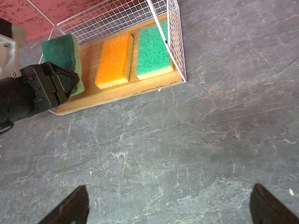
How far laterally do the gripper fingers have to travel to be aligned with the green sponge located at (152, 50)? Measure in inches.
Roughly 1.0 in to the left.

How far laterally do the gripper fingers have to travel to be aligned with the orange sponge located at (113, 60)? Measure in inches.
Roughly 4.2 in to the left.

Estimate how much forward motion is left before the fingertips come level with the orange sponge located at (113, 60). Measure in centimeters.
Something like 30.0 cm.

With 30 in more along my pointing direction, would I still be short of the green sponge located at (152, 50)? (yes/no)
No

